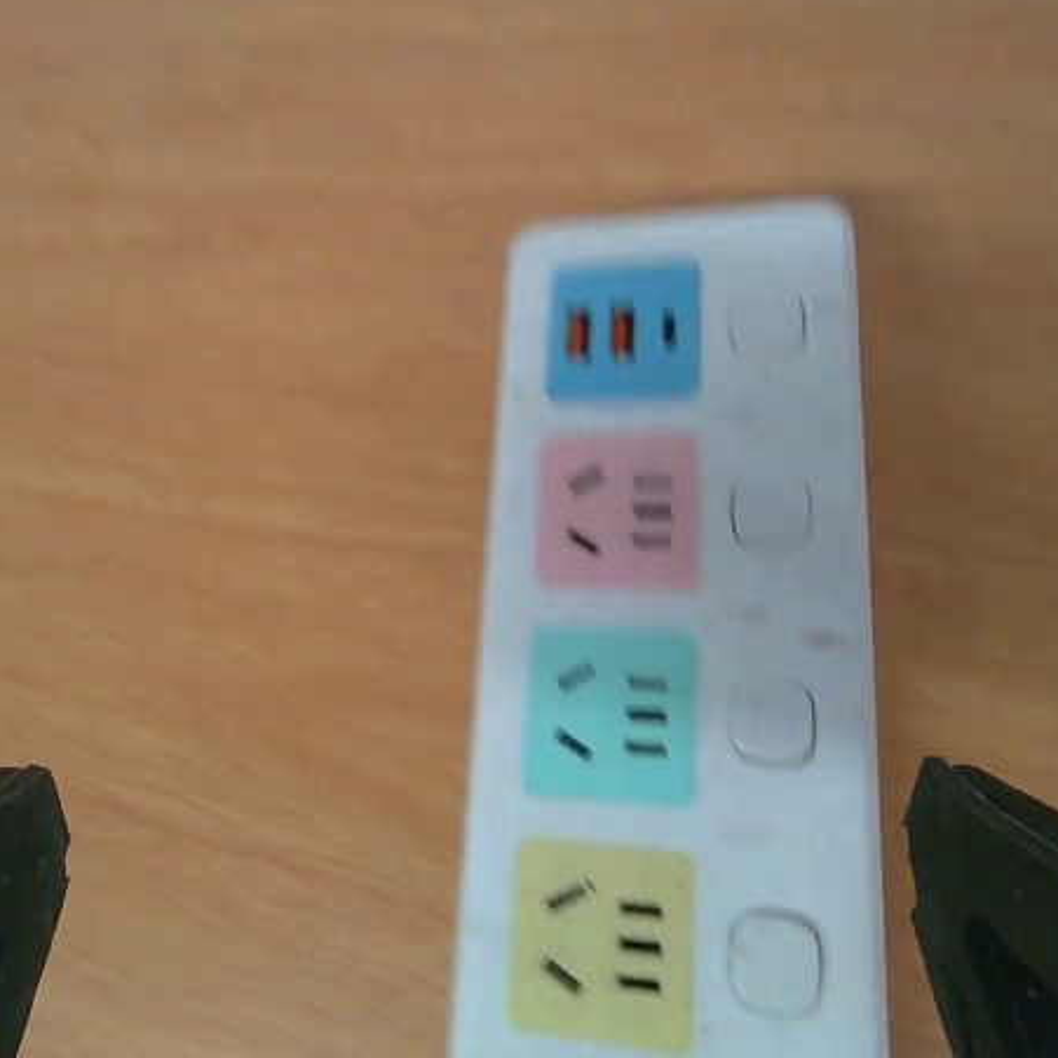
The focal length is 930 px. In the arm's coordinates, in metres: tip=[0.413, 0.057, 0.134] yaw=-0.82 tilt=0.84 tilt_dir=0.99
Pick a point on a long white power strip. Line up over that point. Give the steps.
Long white power strip: at (674, 859)
Where the gripper would land: (604, 824)
Gap right in the picture ≈ 0.013 m
Gap up in the picture ≈ -0.007 m
Picture right, in the arm's axes = (cos(yaw), sin(yaw)) = (cos(-0.82), sin(-0.82)) = (0.682, -0.731)
Picture up, in the arm's axes = (-sin(yaw), cos(yaw)) = (0.731, 0.682)
Move = gap right · picture right + gap up · picture up = 0.013 · (0.682, -0.731) + (-0.007) · (0.731, 0.682) = (0.004, -0.014) m
New position = tip + move = (0.413, 0.057) + (0.004, -0.014) = (0.417, 0.043) m
Length of the move = √(0.004² + (-0.014)²) = 0.015 m
Lined up to begin with (within 0.02 m)? 0.015 < 0.02, so yes
